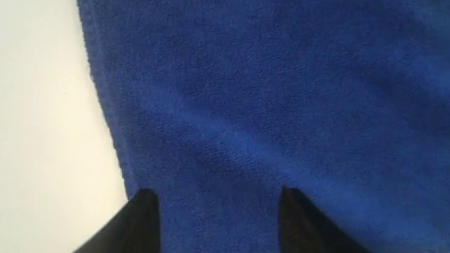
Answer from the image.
Would the jaws have to travel up or down in the wrist-cam image to be aimed directly at the blue towel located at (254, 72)? -> up
What's the sideways correction so the jaws line up with the blue towel? -> right 0.017 metres
remaining TCP advance to the blue towel? -> 0.064 metres
